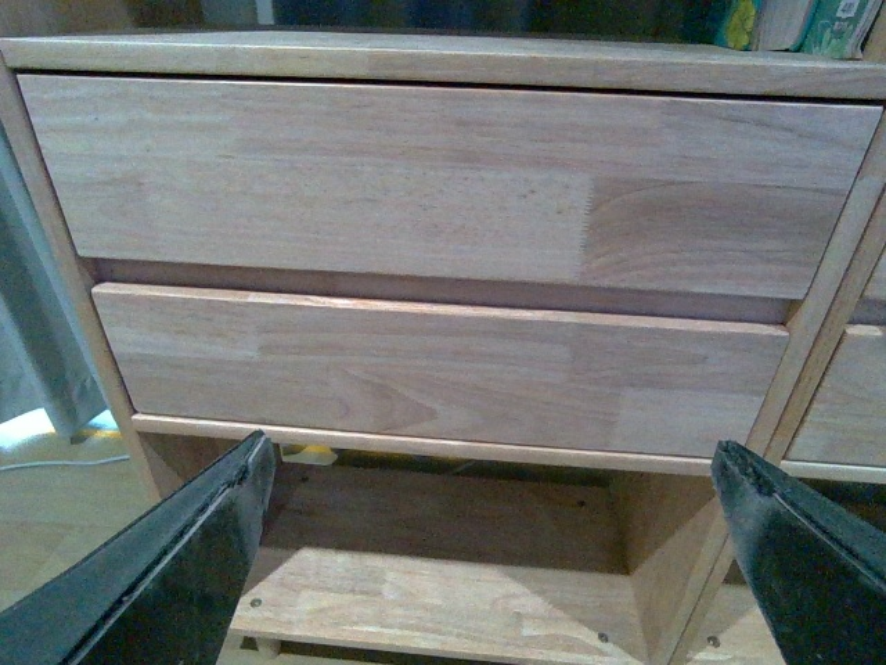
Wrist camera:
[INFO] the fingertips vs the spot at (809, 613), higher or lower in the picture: Higher.
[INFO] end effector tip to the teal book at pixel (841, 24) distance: 43cm.
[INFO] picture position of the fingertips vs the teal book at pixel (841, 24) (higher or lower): Lower.
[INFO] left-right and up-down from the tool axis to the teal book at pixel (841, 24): Right 25cm / up 7cm.
